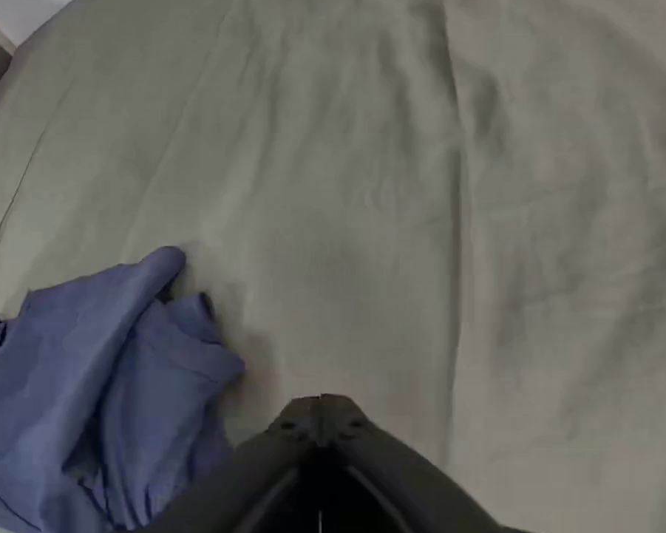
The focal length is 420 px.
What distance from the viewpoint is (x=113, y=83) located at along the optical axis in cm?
40.6

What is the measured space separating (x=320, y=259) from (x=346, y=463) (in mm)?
138

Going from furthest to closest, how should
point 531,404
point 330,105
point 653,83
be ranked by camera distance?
point 330,105 → point 653,83 → point 531,404

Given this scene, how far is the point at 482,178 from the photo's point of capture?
196 mm

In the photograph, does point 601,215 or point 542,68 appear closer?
point 601,215

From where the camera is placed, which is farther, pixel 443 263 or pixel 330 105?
pixel 330 105

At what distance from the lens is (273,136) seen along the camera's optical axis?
0.861 feet

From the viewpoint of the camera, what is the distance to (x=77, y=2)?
30.47 inches

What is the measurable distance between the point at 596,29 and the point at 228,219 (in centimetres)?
26.3

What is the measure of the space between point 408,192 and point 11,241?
407 millimetres

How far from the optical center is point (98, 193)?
0.32 meters

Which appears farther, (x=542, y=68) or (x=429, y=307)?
(x=542, y=68)

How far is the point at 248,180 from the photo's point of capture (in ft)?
0.83

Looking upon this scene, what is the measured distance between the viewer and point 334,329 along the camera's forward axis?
194mm

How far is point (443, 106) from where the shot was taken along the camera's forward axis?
22.2cm

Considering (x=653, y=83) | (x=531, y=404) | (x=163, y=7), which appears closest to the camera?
(x=531, y=404)

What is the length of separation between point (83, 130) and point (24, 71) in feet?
1.81

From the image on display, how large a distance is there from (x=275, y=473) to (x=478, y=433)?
104 millimetres

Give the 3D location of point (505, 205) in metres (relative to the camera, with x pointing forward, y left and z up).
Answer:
(0.186, -0.081, 0.027)

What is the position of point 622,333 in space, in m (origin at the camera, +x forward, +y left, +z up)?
(0.145, -0.117, -0.030)

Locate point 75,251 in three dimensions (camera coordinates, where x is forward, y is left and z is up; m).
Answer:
(0.299, 0.208, 0.008)

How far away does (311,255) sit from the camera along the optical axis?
0.21 m

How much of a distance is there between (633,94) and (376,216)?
0.16 m
